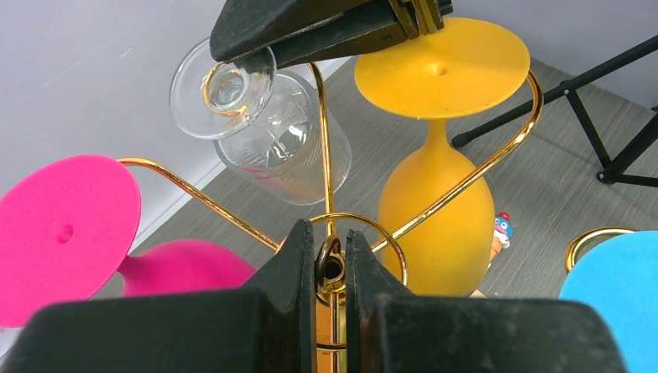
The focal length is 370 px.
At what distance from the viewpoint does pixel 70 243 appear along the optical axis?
0.511 ft

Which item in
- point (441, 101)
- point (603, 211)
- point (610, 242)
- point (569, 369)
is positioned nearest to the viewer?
point (569, 369)

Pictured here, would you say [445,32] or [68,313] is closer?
[68,313]

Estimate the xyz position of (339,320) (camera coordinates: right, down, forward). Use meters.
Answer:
(0.004, 0.049, 0.136)

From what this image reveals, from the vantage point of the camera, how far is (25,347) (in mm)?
32

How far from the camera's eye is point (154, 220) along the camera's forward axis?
1.852ft

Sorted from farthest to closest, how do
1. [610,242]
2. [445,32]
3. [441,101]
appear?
[445,32]
[441,101]
[610,242]

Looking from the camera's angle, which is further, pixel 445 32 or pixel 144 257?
pixel 144 257

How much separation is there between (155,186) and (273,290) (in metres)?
0.519

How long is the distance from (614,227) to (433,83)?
439 mm

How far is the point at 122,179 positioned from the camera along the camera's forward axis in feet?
0.545

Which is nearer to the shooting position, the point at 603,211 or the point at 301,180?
the point at 301,180

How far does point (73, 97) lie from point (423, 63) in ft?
1.296

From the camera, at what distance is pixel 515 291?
17.03 inches

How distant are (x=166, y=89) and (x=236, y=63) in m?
0.357

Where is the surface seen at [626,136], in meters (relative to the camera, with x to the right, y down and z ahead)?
(0.423, -0.071, 0.511)

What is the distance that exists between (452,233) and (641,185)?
399mm

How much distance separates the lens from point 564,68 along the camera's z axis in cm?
59.1

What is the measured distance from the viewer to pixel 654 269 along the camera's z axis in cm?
10.7

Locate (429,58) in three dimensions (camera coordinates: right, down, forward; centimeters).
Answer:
(4.6, -5.8, 16.8)

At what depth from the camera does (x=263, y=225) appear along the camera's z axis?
530mm

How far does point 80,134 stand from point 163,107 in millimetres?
99

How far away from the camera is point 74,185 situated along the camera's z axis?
0.557ft
